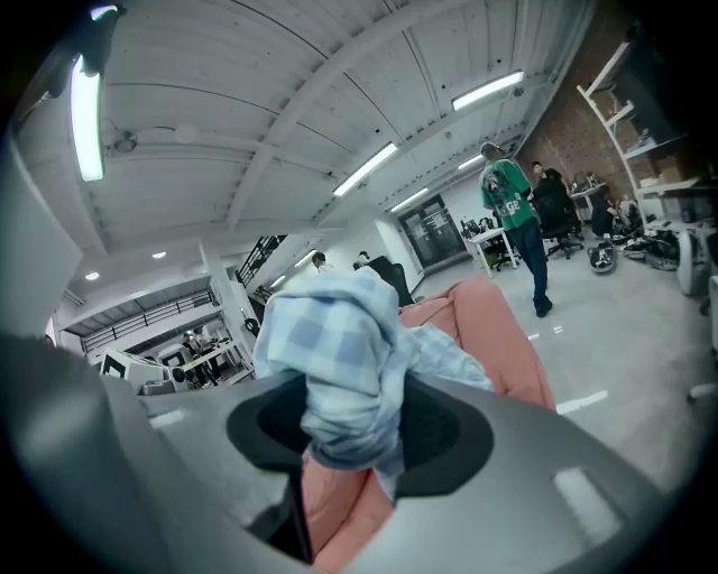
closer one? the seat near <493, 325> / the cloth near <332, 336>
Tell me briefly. the cloth
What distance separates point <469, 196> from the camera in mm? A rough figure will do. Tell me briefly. The depth is 4084 mm.
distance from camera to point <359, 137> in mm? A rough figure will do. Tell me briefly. I'd say 2067 mm.
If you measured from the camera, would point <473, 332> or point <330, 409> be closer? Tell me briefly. Point <330, 409> is nearer the lens.
